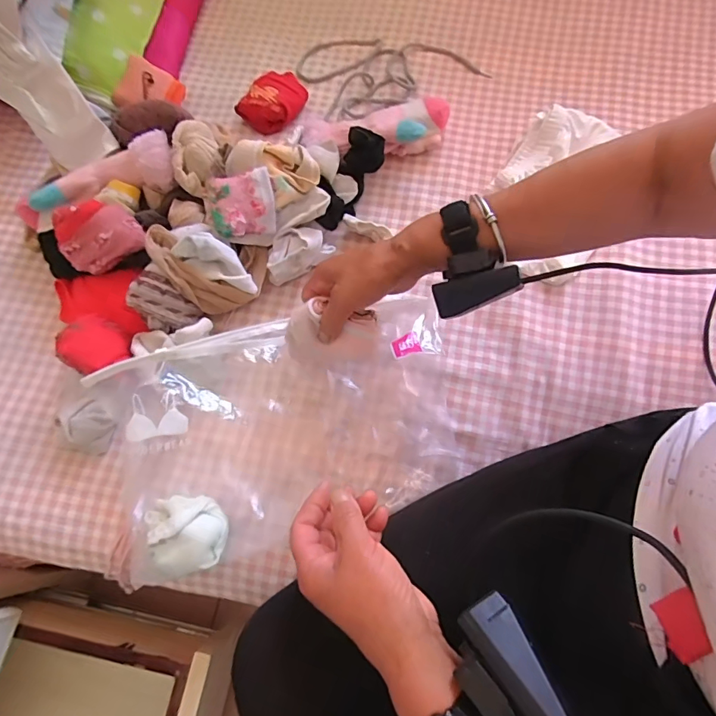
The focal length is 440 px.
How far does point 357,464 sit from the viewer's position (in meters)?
0.477

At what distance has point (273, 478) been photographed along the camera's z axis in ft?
1.528

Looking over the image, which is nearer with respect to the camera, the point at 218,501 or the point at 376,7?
the point at 218,501

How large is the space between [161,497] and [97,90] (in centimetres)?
53.1

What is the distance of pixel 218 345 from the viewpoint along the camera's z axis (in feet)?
1.525

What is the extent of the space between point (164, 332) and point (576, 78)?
0.969m

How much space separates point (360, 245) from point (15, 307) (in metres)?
0.423

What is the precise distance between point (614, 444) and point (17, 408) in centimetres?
60.8

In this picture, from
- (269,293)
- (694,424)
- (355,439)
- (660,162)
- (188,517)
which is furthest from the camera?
(269,293)

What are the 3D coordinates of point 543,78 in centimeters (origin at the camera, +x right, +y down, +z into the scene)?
(38.9, -58.5, 92.9)

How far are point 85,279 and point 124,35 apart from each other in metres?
0.348

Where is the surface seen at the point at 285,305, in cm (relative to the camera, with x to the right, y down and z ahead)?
(-8.9, -6.4, 54.1)

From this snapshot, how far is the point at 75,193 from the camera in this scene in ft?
1.672

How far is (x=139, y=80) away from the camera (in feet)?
1.871

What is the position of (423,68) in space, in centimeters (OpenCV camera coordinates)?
(9.6, -42.3, 64.8)

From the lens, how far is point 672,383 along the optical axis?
0.504 meters

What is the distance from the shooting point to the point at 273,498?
45.8cm

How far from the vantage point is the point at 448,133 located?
614 millimetres

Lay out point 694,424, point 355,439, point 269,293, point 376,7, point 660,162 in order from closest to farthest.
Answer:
point 660,162 → point 694,424 → point 355,439 → point 269,293 → point 376,7

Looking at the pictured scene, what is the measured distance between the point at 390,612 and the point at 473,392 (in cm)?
29.1

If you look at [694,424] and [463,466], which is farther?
[463,466]

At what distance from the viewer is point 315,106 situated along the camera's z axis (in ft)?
2.094

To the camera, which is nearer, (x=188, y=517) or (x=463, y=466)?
(x=188, y=517)
